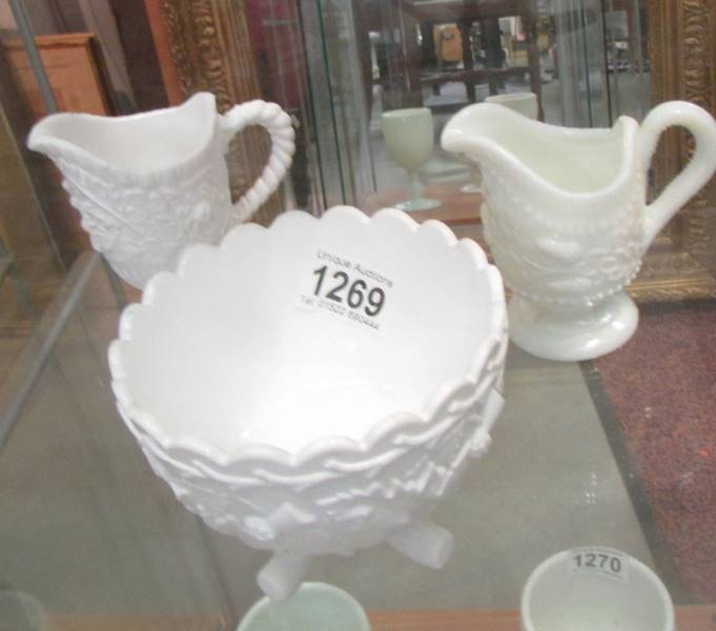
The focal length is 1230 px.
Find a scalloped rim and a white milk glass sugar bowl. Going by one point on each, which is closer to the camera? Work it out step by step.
Scalloped rim: at (331, 440), depth ≈ 32.4 cm
White milk glass sugar bowl: at (318, 381), depth ≈ 44.0 cm
Depths: 32.4 < 44.0
Answer: scalloped rim
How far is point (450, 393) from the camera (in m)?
0.333
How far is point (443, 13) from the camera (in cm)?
55.4
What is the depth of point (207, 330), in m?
0.420
